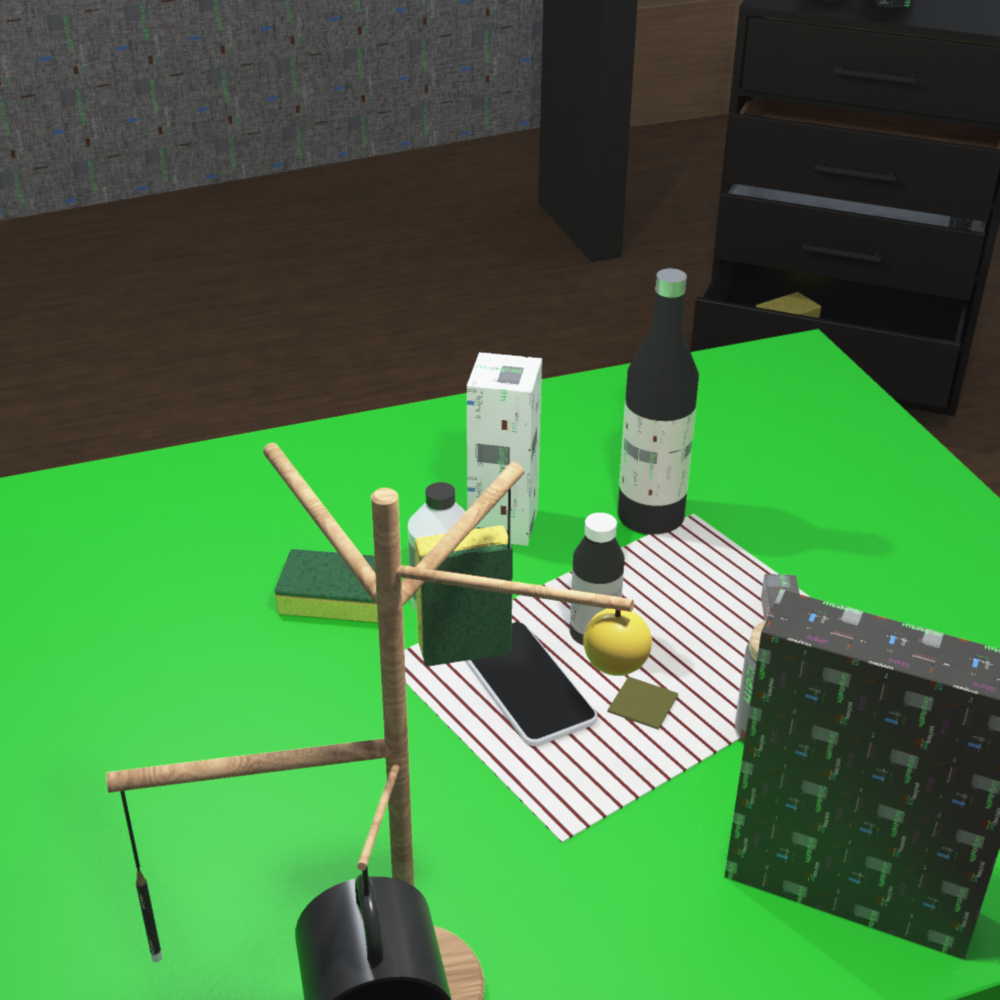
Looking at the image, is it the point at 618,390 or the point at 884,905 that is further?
the point at 618,390

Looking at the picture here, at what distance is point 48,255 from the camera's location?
11.675 feet

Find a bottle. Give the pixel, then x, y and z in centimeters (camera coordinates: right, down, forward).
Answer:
[595,569], at (9.2, 6.7, 140.9)

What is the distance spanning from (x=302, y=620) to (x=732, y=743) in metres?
0.46

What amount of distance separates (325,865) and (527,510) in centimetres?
48.2

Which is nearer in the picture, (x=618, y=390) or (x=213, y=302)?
(x=618, y=390)

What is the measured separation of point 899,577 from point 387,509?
0.87 metres

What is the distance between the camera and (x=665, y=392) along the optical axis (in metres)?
1.51

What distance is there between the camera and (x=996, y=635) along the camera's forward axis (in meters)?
1.49

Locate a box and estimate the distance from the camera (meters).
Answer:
(505,437), 1.525 meters

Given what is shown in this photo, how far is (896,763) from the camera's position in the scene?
108.8cm

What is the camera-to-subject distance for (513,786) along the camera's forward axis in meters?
1.31

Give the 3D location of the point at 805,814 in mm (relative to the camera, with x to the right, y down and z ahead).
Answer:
(243, 250, 1156)

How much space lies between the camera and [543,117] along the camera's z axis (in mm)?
3657

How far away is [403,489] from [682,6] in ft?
9.27

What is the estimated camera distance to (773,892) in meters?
1.22

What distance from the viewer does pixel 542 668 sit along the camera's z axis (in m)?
1.43

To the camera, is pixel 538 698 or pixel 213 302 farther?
pixel 213 302

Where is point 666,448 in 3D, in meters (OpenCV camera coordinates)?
(0.177, -0.055, 1.551)
